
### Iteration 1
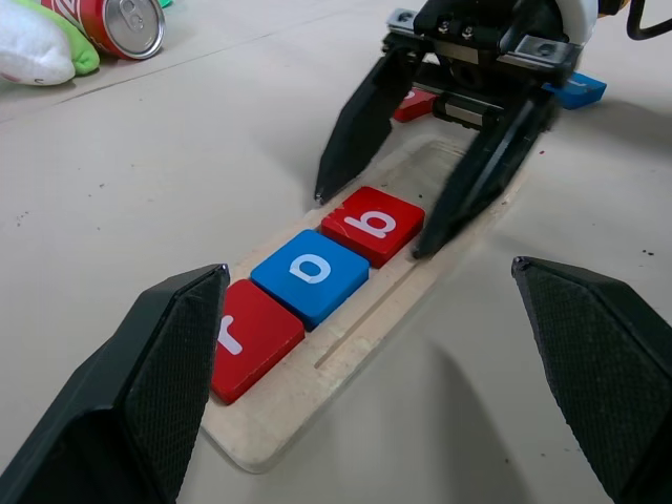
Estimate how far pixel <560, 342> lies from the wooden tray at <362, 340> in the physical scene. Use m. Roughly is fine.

I'd say 0.06 metres.

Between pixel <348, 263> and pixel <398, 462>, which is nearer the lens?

Pixel <398, 462> is closer.

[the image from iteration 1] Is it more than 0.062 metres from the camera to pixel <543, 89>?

yep


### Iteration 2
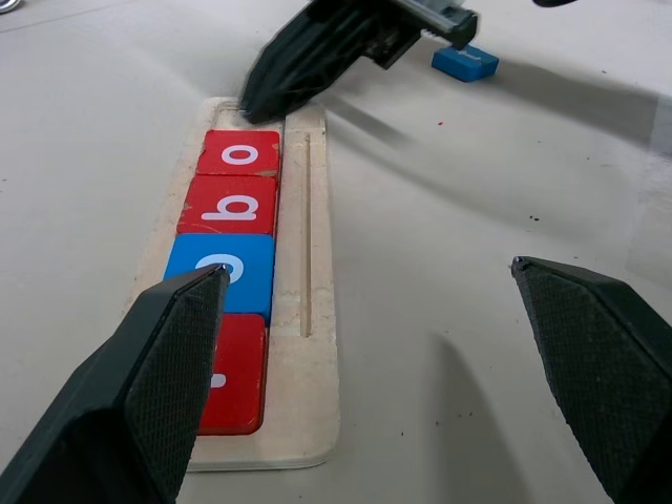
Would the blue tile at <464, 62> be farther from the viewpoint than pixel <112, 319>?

yep

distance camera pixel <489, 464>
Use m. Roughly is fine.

Close to 0.10 metres.

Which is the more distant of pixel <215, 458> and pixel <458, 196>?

Probably pixel <458, 196>.

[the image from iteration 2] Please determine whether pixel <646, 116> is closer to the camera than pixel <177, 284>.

nope


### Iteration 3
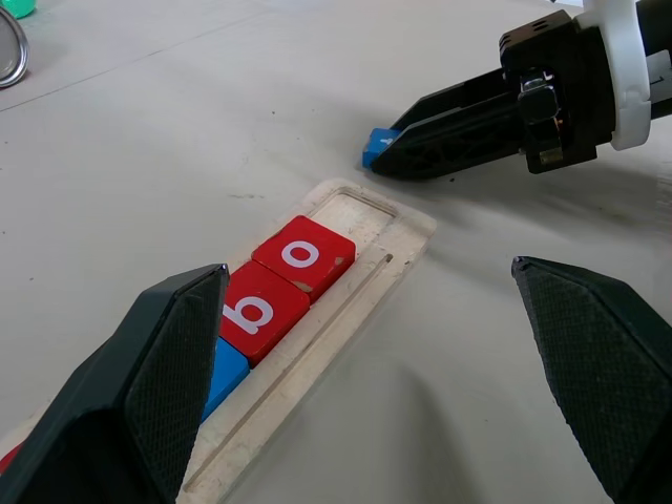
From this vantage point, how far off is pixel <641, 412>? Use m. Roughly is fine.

It's roughly 0.06 metres from the lens.

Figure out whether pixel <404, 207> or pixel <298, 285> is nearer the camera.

Looks like pixel <298, 285>.

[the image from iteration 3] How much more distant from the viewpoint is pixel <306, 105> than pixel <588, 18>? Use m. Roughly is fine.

Something like 0.13 metres.

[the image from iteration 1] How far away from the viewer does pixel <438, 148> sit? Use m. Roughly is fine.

Pixel <438, 148> sits about 0.22 metres away.

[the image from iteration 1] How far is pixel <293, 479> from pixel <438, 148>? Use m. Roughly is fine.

Best guess: 0.17 metres.

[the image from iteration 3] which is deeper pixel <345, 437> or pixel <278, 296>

Pixel <278, 296>, by depth.

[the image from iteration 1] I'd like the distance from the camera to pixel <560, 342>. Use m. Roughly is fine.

It's roughly 0.08 metres from the lens.

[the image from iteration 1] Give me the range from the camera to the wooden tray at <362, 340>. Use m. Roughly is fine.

Estimated at 0.13 metres.

